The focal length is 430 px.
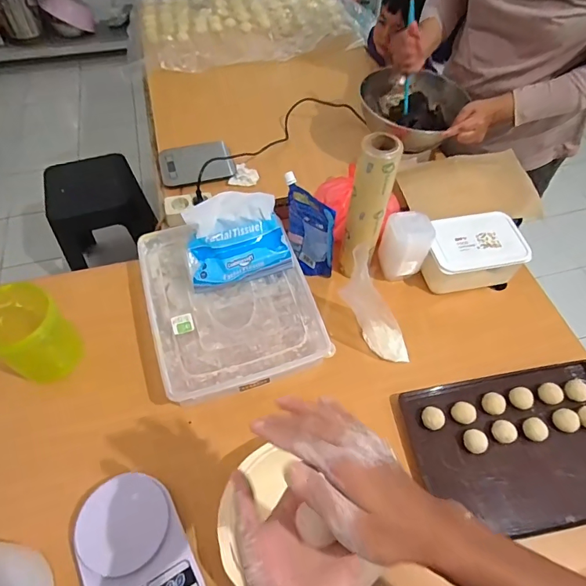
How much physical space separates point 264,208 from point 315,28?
98.7cm

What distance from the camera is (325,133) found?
113.7cm

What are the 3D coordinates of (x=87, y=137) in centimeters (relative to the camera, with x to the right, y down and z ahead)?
(-109.4, -82.6, 227.1)

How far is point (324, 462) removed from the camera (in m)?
0.321

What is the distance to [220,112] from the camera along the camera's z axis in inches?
46.71

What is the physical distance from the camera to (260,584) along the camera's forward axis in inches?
12.23

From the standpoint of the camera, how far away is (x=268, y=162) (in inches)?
42.12

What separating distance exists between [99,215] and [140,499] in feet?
3.413

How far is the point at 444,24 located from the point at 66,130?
2.117 meters

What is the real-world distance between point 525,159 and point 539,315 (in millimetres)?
452

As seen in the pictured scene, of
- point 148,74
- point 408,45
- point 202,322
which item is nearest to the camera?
point 202,322

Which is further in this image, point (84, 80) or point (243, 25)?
point (84, 80)

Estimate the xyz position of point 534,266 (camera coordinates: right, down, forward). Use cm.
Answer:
(142.8, -16.0, 253.0)

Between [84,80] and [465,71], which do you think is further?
[84,80]

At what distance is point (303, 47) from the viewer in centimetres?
137.1

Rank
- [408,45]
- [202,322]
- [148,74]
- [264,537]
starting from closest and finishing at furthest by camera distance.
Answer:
[264,537] < [202,322] < [408,45] < [148,74]

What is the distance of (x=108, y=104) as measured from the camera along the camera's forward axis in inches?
88.26

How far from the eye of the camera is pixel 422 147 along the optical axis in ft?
3.157

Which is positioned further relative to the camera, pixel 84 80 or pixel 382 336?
pixel 84 80

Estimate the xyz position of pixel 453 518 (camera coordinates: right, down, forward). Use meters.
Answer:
(0.122, 0.172, 0.324)

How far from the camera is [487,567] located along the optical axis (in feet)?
1.009

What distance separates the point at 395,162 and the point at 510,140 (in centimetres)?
54.6

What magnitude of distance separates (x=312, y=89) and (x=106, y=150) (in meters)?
1.487
